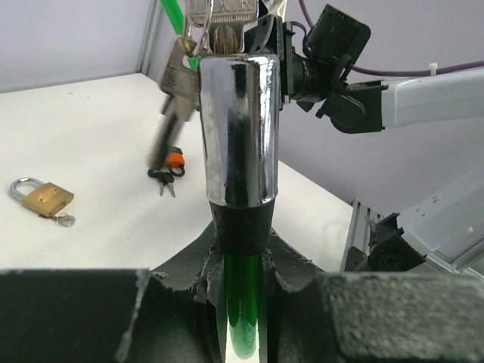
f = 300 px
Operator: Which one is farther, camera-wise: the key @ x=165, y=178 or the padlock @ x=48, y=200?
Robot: The key
